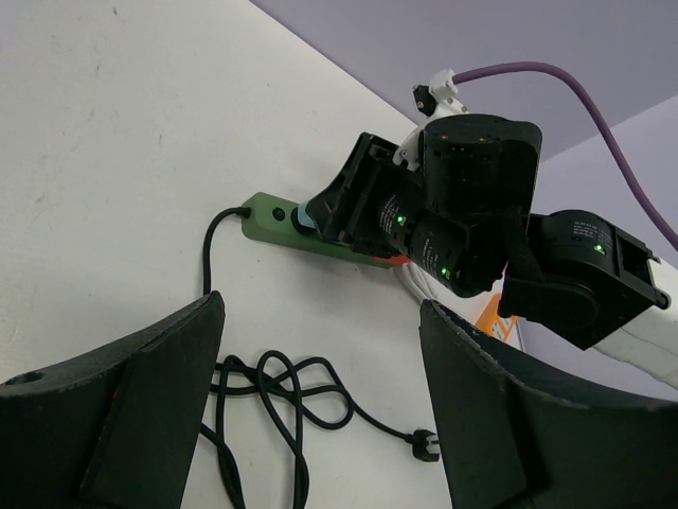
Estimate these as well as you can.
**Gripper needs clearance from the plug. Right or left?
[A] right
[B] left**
[B]

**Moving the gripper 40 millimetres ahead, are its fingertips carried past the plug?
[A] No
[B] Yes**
[A]

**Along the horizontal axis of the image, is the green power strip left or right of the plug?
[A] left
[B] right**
[A]

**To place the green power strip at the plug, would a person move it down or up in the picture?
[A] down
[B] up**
[A]

